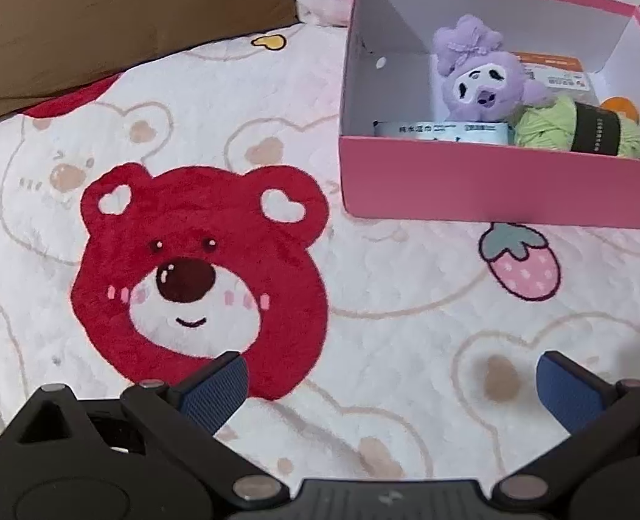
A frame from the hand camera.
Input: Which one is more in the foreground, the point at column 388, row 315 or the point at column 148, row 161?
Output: The point at column 388, row 315.
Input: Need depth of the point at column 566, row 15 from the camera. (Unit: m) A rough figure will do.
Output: ~0.35 meters.
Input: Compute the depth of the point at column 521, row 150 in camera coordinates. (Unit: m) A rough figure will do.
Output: ~0.26 meters.
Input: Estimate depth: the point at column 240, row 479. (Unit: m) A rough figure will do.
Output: ~0.07 meters.
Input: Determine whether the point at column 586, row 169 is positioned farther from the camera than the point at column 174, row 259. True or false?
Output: False.
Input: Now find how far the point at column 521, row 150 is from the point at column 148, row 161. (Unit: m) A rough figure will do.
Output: ~0.33 meters.
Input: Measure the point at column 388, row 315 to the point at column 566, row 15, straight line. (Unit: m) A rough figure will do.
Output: ~0.33 meters.
